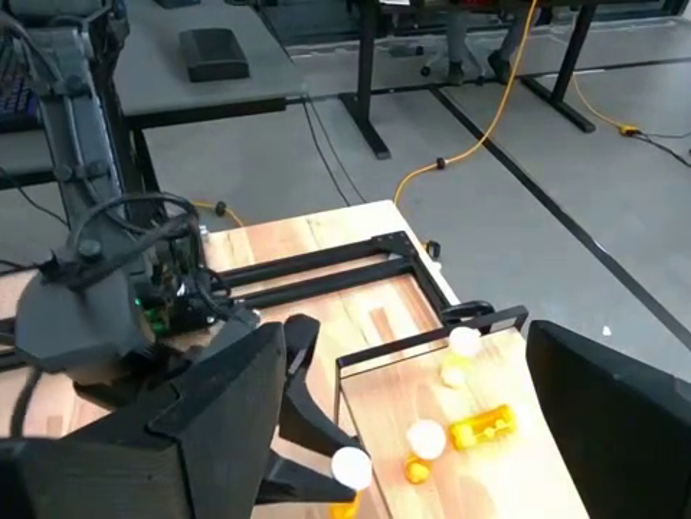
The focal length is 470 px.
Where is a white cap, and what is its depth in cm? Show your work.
Position in the image: (351, 463)
Endpoints: (331, 469), (372, 469)
Size in pixels = 372 - 331 = 41 px
Actual size ~ 2.7 cm
Distance = focal length * actual size / size in pixels = 470 * 2.7 / 41 = 31.0 cm
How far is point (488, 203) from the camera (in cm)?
231.6
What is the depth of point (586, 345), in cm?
9.1
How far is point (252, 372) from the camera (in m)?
0.08
